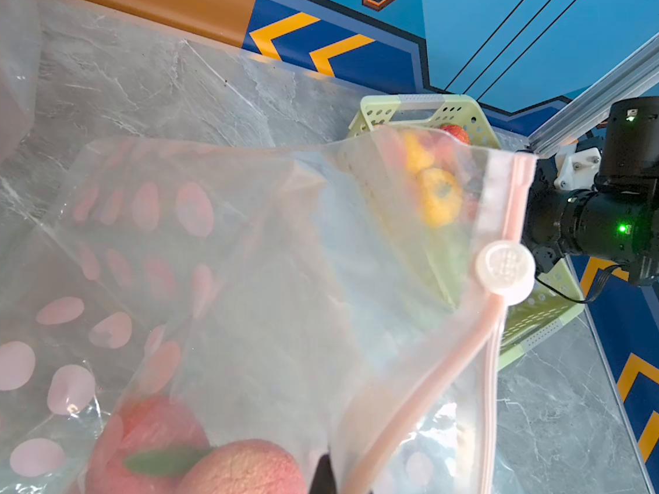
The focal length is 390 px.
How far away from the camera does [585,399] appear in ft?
1.71

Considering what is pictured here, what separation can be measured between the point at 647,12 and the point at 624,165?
412mm

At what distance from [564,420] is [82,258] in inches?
22.24

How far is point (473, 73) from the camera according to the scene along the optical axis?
0.61 meters

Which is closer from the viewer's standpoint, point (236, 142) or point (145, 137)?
point (145, 137)

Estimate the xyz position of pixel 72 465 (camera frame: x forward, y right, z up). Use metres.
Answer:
(0.272, -0.175, -0.140)

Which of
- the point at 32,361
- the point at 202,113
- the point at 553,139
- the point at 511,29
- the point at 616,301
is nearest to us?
the point at 32,361

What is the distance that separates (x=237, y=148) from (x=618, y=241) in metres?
0.36

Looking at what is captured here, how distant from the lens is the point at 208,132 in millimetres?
423

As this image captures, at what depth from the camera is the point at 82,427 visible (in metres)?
0.28

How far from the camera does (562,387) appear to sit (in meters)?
0.51

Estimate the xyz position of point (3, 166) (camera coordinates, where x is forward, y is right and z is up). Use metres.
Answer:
(0.325, -0.261, 0.061)

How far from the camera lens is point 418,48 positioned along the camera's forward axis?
0.56 meters

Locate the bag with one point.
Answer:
(281,272)

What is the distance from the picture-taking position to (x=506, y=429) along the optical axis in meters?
0.44

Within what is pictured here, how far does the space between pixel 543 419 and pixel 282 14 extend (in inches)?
22.46

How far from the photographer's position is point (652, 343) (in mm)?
589

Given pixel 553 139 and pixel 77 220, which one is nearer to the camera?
pixel 77 220
